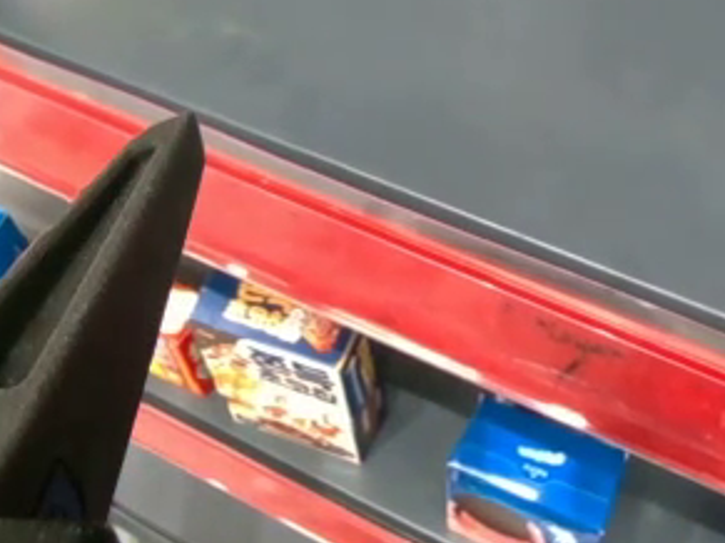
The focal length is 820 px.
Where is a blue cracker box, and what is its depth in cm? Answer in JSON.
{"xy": [534, 476], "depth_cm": 48.0}
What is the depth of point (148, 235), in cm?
9.9
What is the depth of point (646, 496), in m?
0.585
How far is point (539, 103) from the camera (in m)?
0.269
